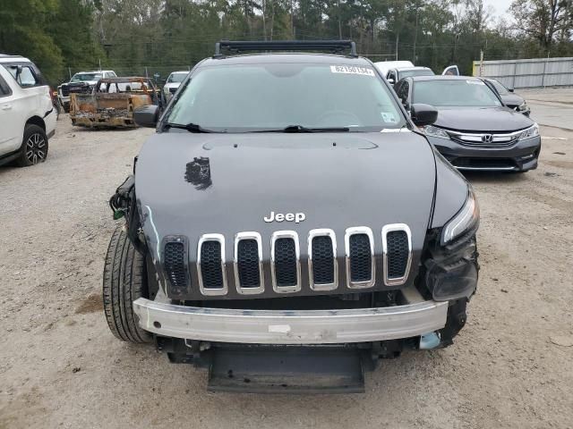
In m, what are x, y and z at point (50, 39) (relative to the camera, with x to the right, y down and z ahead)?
(-13.31, -9.88, 28.14)

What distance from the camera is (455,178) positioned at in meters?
2.75

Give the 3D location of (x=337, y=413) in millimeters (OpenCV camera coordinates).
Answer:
(264, 1039, 2602)

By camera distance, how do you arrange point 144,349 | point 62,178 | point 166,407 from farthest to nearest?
point 62,178, point 144,349, point 166,407

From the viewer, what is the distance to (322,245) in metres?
2.20

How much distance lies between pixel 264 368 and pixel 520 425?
4.30ft

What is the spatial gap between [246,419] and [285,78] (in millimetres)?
2356

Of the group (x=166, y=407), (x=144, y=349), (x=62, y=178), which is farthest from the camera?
(x=62, y=178)

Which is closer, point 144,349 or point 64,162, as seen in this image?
point 144,349

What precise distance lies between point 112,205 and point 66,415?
121 cm

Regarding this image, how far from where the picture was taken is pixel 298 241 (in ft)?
7.18

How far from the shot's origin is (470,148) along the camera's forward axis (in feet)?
23.3

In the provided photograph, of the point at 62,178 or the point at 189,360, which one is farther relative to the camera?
the point at 62,178

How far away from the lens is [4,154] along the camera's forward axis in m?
8.30

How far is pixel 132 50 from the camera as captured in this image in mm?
50094

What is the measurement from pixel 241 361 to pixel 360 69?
2.48m

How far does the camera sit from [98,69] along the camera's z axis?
35500mm

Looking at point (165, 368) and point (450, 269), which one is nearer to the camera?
point (450, 269)

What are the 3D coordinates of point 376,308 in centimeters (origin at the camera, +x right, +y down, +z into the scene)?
(40, 42, 219)

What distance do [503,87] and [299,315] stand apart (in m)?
13.6

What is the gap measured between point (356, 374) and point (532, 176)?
6573mm

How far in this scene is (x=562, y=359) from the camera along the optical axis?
301cm

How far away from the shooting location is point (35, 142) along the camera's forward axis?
361 inches
